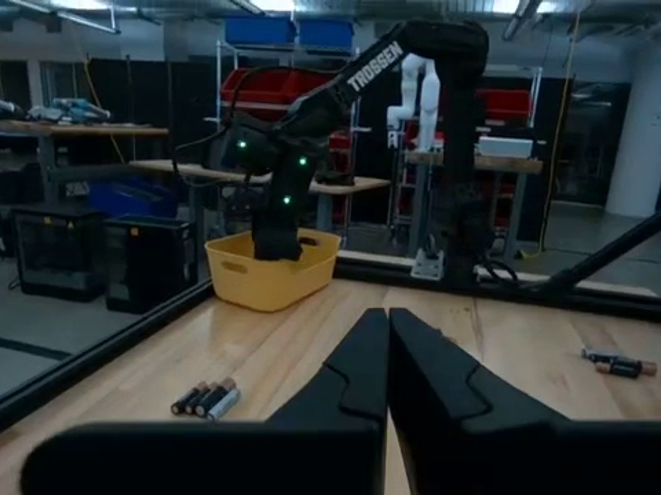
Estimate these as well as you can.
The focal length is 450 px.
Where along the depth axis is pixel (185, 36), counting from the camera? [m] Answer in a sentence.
Pixel (185, 36) lies at roughly 4.6m from the camera.
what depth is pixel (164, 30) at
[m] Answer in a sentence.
Relative to the camera, pixel (164, 30) sits at a depth of 4.6m.
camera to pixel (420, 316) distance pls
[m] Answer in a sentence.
Pixel (420, 316) has a depth from the camera of 0.6m.
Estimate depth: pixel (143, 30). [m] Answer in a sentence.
As far as I can tell, pixel (143, 30) is 4.6m from the camera.
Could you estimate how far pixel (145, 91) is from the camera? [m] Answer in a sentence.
From where the picture was taken, pixel (145, 91) is about 4.2m away.
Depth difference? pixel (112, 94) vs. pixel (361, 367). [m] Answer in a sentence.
The camera's distance to pixel (112, 94) is greater than its distance to pixel (361, 367) by 4.3m.
